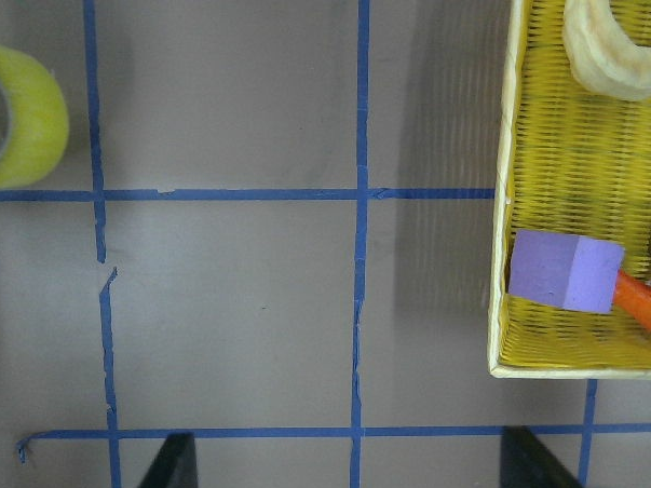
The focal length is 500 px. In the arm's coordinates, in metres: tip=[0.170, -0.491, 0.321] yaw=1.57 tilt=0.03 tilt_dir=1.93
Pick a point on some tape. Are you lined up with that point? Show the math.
Tape: at (32, 148)
Going straight down, the gripper lands at: (315, 289)
Offset right in the picture ≈ -0.212 m
Offset up in the picture ≈ 0.126 m
Picture right, in the arm's axes = (cos(yaw), sin(yaw)) = (cos(1.57), sin(1.57)) = (0.001, 1.000)
Picture up, in the arm's axes = (-sin(yaw), cos(yaw)) = (-1.000, 0.001)
Move = offset right × picture right + offset up × picture up = -0.212 × (0.001, 1.000) + 0.126 × (-1.000, 0.001) = (-0.126, -0.212) m
New position = tip + move = (0.170, -0.491) + (-0.126, -0.212) = (0.044, -0.703) m
Length of the move = √((-0.126)² + (-0.212)²) = 0.247 m
Lined up (within 0.02 m)? 0.247 ≥ 0.02, so no
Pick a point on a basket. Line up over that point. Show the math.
Basket: at (575, 146)
Going straight down, the gripper lands at: (315, 289)
Offset right in the picture ≈ 0.239 m
Offset up in the picture ≈ 0.128 m
Picture right, in the arm's axes = (cos(yaw), sin(yaw)) = (cos(1.57), sin(1.57)) = (0.001, 1.000)
Picture up, in the arm's axes = (-sin(yaw), cos(yaw)) = (-1.000, 0.001)
Move = offset right × picture right + offset up × picture up = 0.239 × (0.001, 1.000) + 0.128 × (-1.000, 0.001) = (-0.128, 0.239) m
New position = tip + move = (0.170, -0.491) + (-0.128, 0.239) = (0.042, -0.252) m
Length of the move = √((-0.128)² + 0.239²) = 0.271 m
Lined up already (within 0.02 m)? 0.271 ≥ 0.02, so no
